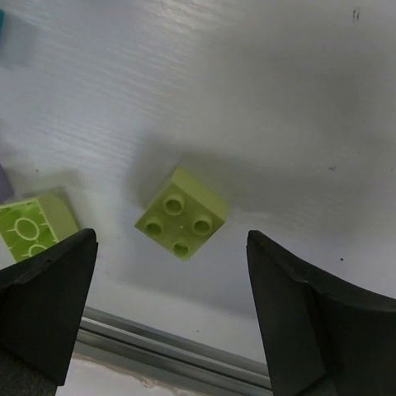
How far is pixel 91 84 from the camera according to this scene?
143 mm

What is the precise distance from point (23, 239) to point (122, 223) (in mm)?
52

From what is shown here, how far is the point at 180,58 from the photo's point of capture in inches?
5.30

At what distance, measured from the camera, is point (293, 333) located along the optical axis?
0.290ft

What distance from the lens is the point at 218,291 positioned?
18.8 cm

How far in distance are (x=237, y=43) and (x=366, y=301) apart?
105mm

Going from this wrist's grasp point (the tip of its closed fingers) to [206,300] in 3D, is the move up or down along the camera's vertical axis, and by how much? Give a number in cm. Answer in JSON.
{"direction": "down", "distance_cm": 4.3}

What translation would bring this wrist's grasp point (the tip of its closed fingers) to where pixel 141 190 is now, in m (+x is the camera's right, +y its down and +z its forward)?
(-0.016, -0.022, 0.016)

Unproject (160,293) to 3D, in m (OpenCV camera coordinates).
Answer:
(-0.022, 0.058, 0.194)

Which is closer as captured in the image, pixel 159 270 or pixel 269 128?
pixel 269 128

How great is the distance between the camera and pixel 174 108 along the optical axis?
144 mm

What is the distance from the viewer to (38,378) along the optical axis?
0.300 feet

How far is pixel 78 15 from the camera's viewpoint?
0.430 feet

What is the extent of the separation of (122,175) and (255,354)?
0.143 meters

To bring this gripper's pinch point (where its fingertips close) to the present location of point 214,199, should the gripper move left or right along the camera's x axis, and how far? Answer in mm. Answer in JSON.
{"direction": "right", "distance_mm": 21}

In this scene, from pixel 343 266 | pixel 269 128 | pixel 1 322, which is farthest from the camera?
pixel 343 266

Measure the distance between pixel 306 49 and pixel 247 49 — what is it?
23mm

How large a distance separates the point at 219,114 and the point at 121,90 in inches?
1.78

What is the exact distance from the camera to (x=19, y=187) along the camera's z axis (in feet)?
0.563

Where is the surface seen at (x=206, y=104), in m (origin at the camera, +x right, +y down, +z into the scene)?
(0.004, -0.041, 0.142)

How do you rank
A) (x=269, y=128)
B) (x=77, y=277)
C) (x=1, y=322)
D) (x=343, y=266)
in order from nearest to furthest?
1. (x=1, y=322)
2. (x=77, y=277)
3. (x=269, y=128)
4. (x=343, y=266)

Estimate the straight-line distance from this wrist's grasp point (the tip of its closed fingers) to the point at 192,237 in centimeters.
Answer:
1.0

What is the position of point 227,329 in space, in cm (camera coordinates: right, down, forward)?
(1.8, 8.1, 20.1)

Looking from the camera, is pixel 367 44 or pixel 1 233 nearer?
pixel 367 44

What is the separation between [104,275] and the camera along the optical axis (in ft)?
0.632

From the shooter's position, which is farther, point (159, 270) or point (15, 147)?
point (159, 270)

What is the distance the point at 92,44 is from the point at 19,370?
123mm
